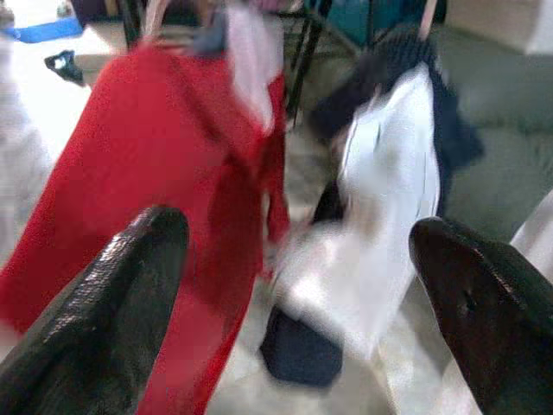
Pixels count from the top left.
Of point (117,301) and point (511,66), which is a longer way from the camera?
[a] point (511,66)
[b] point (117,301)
[a]
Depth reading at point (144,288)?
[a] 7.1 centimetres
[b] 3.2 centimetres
[a]
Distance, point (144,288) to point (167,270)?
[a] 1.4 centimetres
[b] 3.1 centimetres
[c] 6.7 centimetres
[a]
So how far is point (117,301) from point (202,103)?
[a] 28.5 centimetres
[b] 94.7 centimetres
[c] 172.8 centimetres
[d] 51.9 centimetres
[a]
